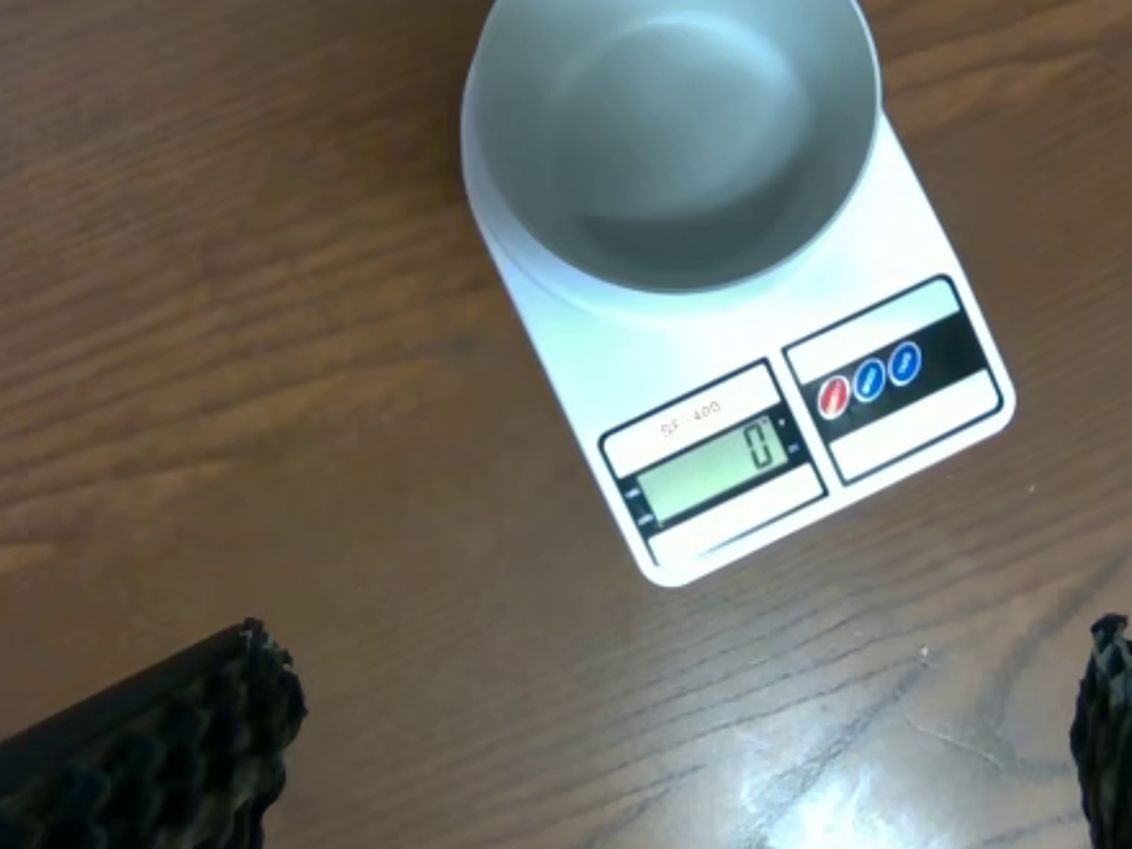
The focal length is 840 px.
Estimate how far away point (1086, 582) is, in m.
0.32
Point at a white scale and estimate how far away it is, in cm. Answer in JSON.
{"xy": [765, 394], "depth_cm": 30.1}
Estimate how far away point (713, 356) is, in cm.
29.9
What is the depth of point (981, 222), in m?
0.33
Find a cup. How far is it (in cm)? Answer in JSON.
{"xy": [672, 96], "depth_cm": 28.7}
